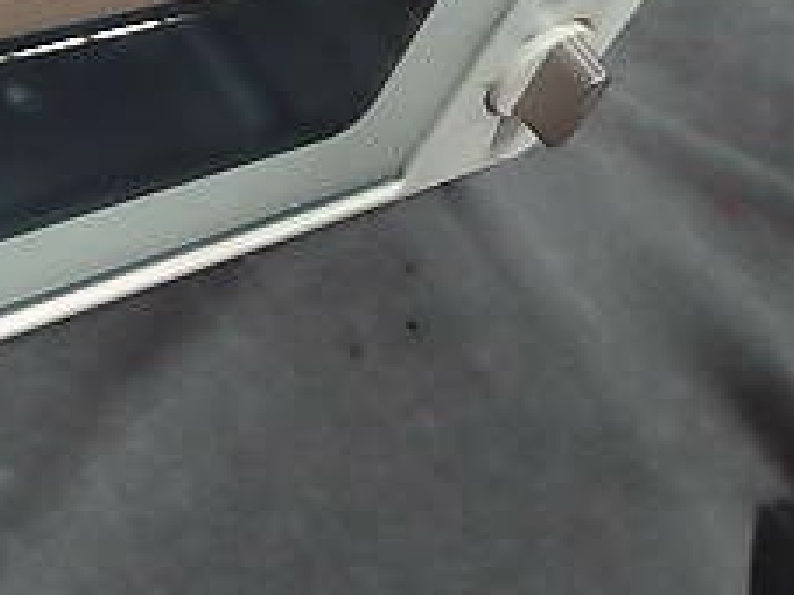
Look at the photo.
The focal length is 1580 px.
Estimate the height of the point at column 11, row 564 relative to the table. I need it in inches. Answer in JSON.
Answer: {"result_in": 0.0}
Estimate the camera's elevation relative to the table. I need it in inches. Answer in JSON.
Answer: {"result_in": 14.0}
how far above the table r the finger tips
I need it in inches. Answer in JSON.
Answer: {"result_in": 9.8}
